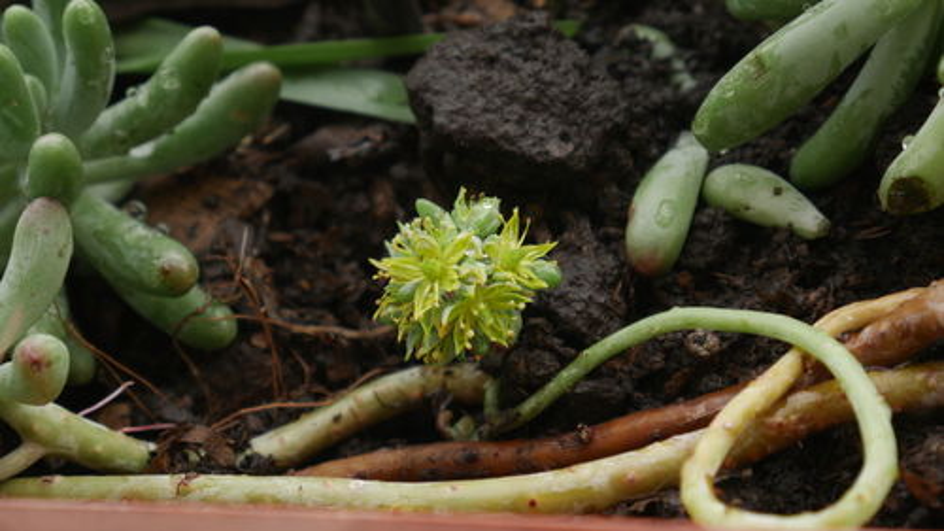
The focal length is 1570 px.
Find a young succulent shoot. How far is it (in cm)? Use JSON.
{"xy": [461, 278], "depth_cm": 20.8}
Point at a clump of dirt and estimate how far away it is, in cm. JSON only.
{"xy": [516, 108], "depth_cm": 24.3}
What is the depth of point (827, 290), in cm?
23.1
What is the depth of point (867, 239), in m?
0.235
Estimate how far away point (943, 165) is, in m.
0.209
